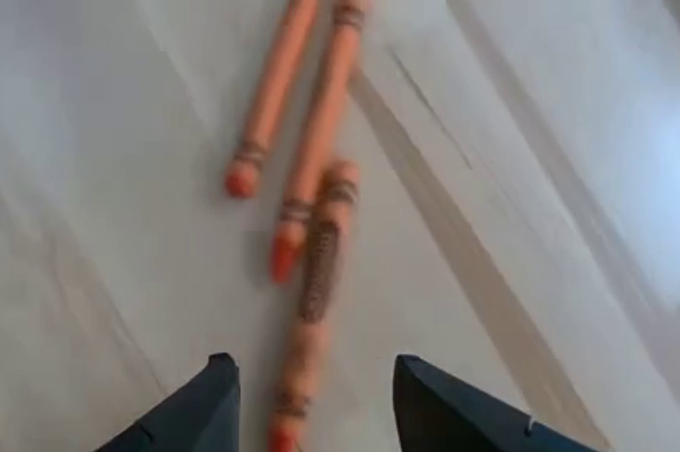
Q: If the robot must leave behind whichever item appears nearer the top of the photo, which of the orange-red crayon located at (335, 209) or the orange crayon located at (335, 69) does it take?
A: The orange-red crayon
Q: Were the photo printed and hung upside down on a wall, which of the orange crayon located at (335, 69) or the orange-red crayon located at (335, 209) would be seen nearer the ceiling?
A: The orange-red crayon
